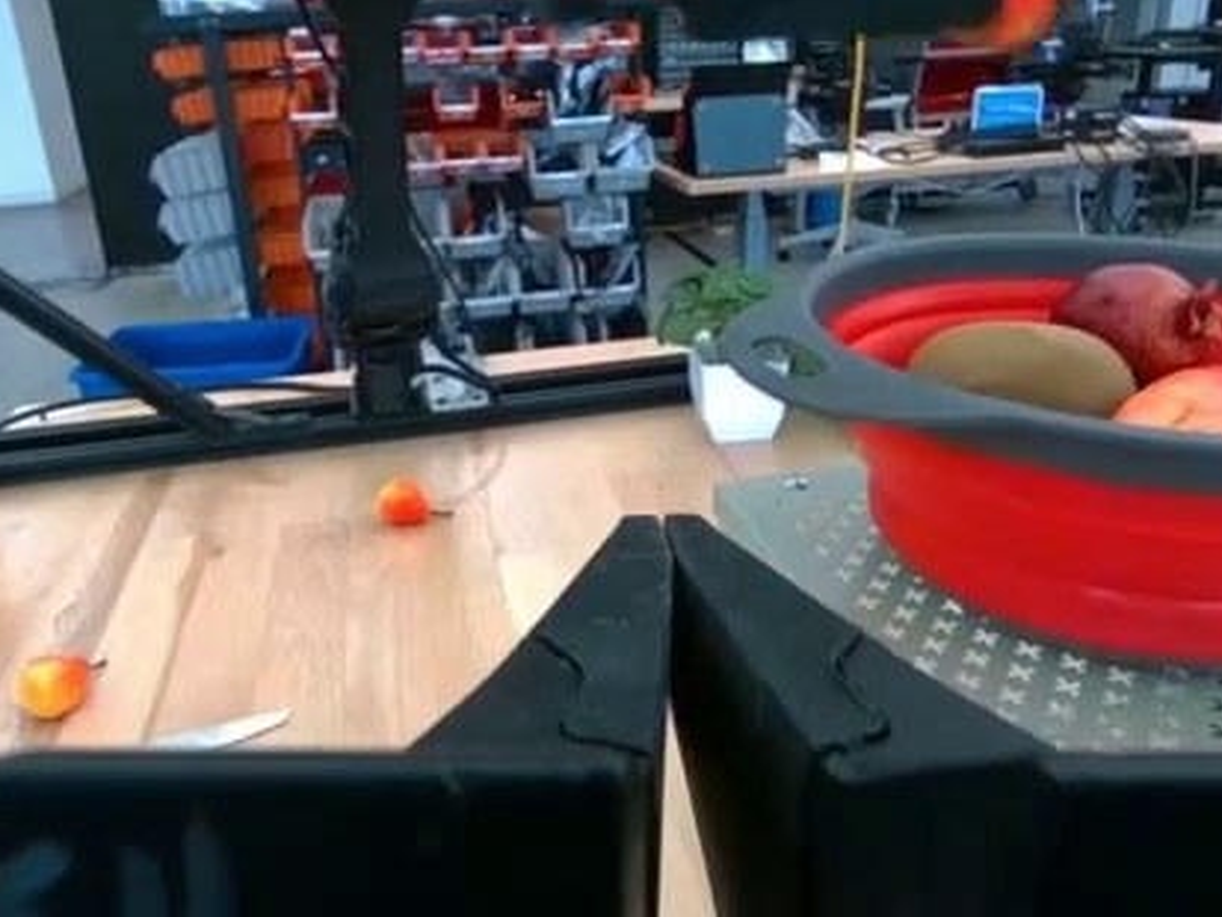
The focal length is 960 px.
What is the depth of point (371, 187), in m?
0.694
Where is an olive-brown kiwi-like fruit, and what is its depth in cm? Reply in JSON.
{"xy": [1025, 365], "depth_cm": 30.3}
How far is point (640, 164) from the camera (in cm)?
253.5
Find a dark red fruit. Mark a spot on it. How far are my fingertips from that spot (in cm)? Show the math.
Where the fingertips would meet: pixel (656, 554), depth ≈ 10.9 cm
Dark red fruit: pixel (1140, 317), depth ≈ 31.7 cm
Forward = object depth - fingertip depth = 31.7 - 10.9 = 20.8 cm
Right of the fingertips ≈ 18.1 cm
Down from the fingertips ≈ -4.3 cm
Straight-line distance = sqrt(forward^2 + right^2 + down^2) = sqrt(20.8^2 + 18.1^2 + (-4.3)^2) = 27.9 cm
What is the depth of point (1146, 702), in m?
0.238
